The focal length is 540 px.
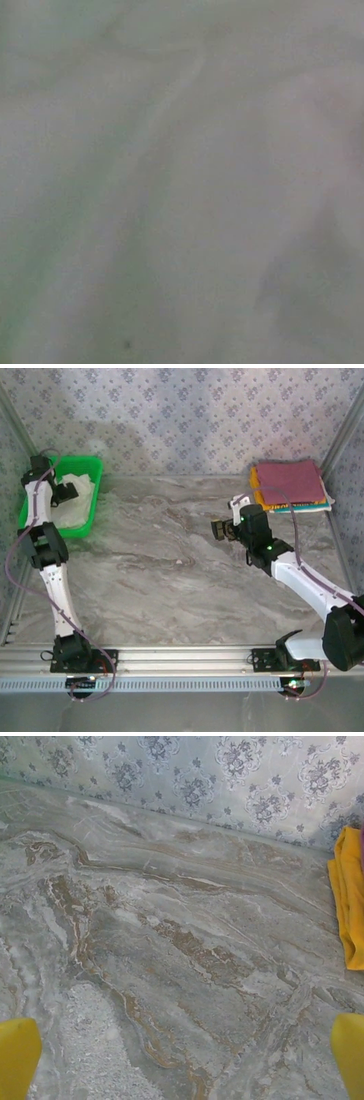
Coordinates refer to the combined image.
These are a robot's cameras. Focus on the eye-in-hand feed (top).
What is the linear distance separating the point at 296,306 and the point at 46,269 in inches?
2.04

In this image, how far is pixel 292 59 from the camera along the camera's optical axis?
0.380 ft

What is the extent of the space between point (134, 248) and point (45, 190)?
2.2 centimetres

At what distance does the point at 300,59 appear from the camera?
11.6 centimetres

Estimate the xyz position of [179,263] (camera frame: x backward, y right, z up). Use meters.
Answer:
(-0.113, 0.000, -0.017)

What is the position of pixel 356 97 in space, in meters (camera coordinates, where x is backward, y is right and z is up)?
(-0.114, 0.038, 0.019)

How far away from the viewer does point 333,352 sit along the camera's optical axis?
109 millimetres

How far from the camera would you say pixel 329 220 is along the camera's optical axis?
0.369ft

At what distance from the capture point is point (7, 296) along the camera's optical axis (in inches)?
4.56

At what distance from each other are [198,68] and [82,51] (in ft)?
0.08

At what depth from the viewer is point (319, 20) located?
4.55 inches

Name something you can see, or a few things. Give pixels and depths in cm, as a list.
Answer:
- cloth (282, 169): 11.4 cm

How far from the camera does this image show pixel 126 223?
114mm

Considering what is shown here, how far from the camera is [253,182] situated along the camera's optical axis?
0.11 meters
